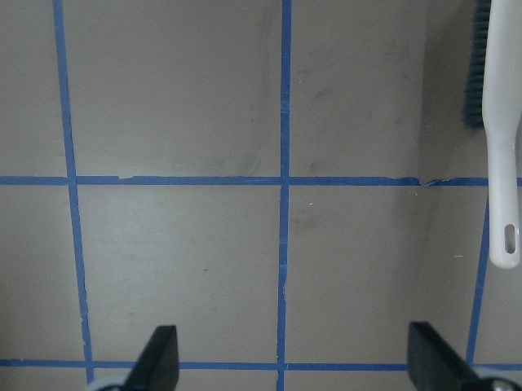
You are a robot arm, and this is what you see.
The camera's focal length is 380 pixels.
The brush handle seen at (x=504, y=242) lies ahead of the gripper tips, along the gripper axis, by 20cm.
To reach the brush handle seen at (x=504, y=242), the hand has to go right.
